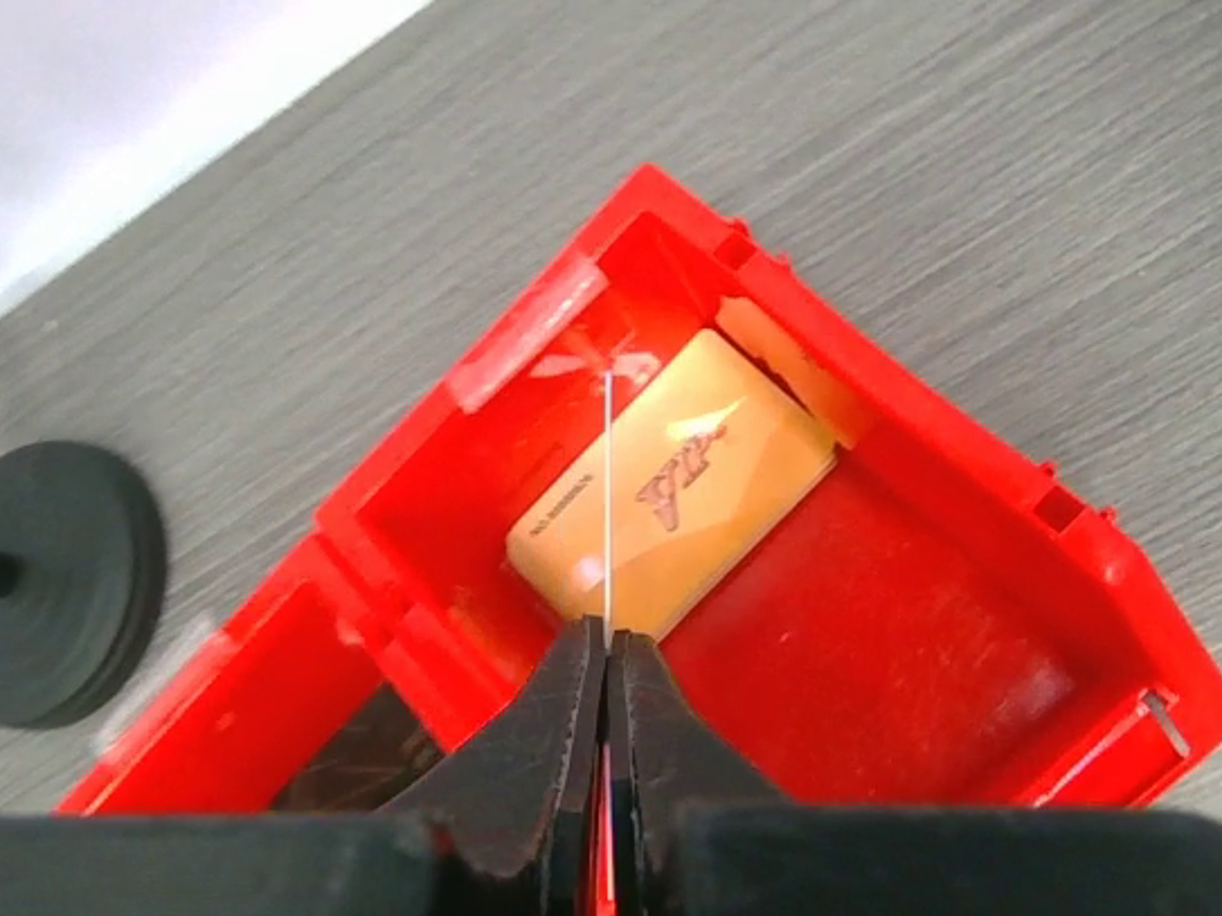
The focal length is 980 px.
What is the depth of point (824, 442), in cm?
27.6
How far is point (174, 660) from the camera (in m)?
0.35
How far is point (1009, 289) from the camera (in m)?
0.28
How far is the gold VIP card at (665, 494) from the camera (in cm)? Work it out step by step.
Actual size ≈ 5.4 cm
Opposite edges: (603, 434), (734, 561)
Apparent size = √((734 - 603)² + (561 - 434)²) = 182 px
Depth = focal length × actual size / apparent size = 980 × 5.4 / 182 = 29.1 cm
